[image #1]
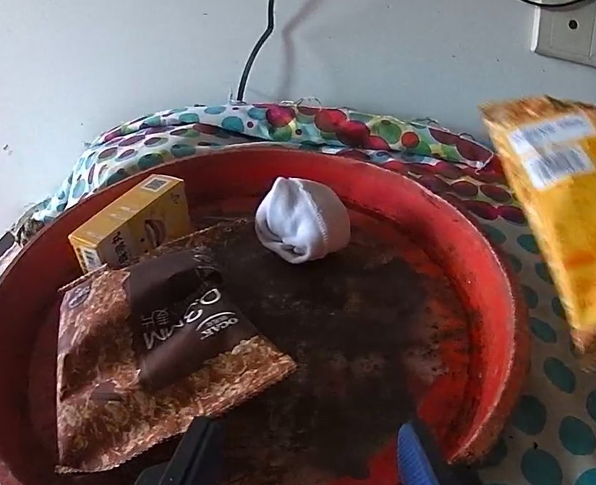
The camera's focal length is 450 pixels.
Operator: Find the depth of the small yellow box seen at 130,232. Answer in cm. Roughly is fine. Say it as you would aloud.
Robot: Twenty-seven centimetres
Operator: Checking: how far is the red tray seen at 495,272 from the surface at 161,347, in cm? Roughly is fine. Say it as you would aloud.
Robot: Nineteen centimetres
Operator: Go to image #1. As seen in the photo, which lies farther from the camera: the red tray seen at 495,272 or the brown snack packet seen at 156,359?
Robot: The red tray
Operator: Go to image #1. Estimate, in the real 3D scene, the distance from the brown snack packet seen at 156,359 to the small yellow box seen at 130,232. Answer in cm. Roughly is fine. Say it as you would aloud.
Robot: Eleven centimetres
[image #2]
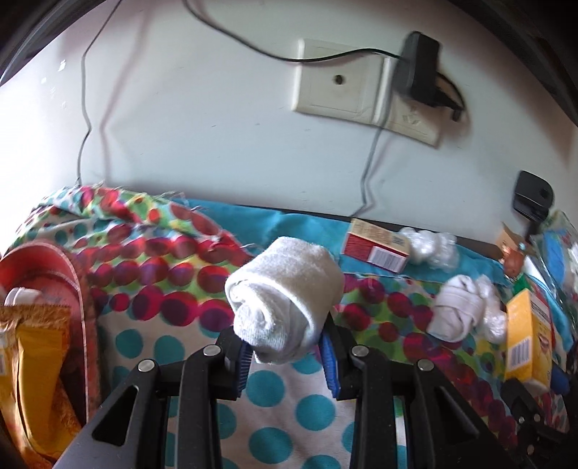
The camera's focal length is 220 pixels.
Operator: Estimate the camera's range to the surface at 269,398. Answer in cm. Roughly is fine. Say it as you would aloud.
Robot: Eleven centimetres
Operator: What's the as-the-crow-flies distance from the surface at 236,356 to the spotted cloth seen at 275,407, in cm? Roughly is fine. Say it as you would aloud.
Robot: Seven centimetres
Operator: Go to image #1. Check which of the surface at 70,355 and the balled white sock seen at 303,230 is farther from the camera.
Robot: The balled white sock seen at 303,230
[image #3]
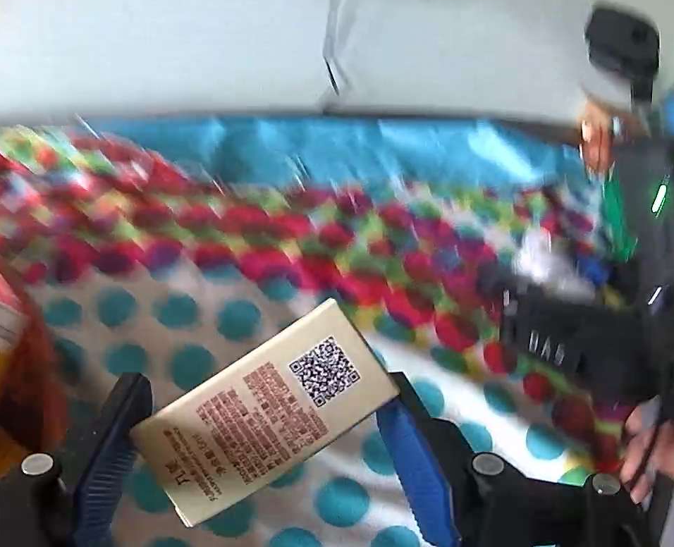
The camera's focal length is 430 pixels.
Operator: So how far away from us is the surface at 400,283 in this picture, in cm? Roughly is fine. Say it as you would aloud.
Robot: Twenty-six centimetres
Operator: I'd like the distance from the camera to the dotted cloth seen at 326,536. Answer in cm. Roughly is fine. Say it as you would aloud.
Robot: Seventeen centimetres
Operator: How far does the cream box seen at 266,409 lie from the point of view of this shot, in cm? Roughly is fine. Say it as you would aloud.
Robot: Nine centimetres
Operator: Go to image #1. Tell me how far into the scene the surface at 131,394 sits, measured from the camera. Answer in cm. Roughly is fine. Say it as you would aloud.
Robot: Eighteen centimetres
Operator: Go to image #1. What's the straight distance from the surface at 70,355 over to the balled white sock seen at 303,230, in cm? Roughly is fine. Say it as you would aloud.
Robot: Sixteen centimetres
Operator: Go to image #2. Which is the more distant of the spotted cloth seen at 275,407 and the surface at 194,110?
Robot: The surface at 194,110
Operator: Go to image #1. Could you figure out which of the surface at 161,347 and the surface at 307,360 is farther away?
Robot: The surface at 307,360
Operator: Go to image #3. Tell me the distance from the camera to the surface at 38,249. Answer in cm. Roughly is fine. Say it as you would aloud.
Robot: Twenty-three centimetres
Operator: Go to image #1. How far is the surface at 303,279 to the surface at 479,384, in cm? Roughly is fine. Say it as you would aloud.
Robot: Thirteen centimetres
